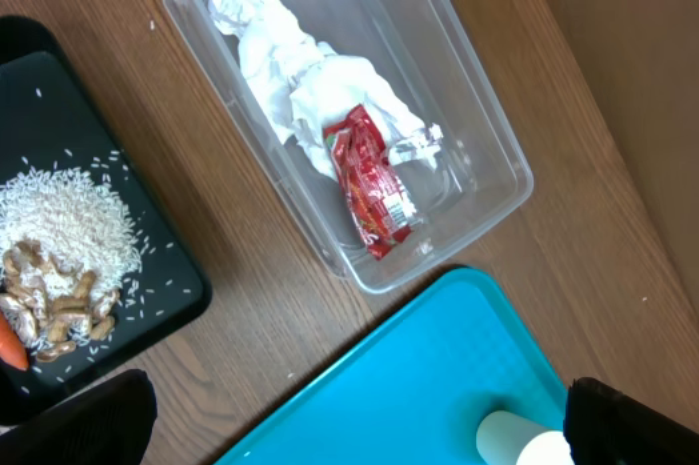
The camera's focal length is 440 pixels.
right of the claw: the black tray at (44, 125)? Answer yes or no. no
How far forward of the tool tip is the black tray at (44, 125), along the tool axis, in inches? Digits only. 11.5
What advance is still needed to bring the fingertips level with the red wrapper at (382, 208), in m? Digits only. 0.299
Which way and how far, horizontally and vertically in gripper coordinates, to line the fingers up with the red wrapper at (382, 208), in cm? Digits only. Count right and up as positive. +1.8, -7.6
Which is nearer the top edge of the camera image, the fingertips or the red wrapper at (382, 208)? the red wrapper at (382, 208)
